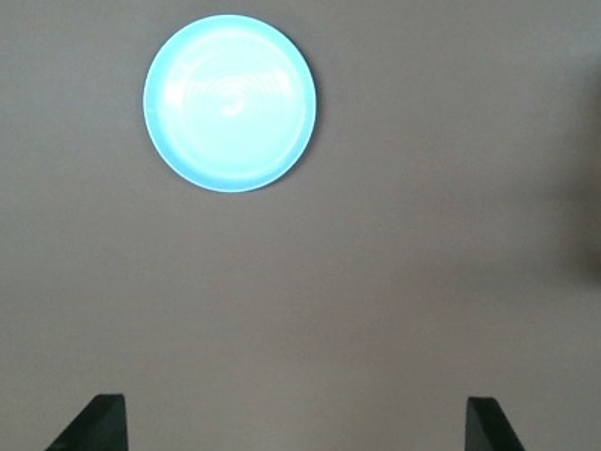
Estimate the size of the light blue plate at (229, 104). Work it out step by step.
True span ≈ 18.5 cm
Edges: (229, 15), (229, 191)
Span in the image = 191 - 15 = 176 px
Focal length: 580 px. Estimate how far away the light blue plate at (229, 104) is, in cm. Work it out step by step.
Distance from the camera = focal length * true span / span in the image = 580 * 18.5 / 176 = 61.0 cm
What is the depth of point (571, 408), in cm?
65.9
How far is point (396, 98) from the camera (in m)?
0.617
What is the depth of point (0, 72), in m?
0.635
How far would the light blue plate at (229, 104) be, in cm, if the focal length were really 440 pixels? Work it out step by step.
Distance from the camera = focal length * true span / span in the image = 440 * 18.5 / 176 = 46.2 cm
